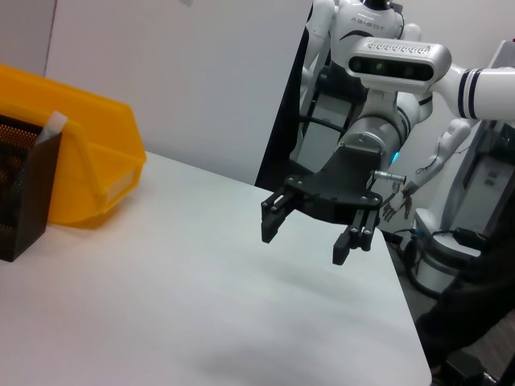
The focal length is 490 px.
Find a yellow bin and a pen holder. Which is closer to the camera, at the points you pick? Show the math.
Yellow bin: pixel (102, 157), depth: about 61.2 cm
Pen holder: pixel (27, 165), depth: about 41.4 cm
Comparison: 41.4 < 61.2
Closer to the camera: pen holder
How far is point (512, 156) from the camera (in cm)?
240.0
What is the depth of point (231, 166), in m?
0.888
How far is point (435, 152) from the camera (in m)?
2.357
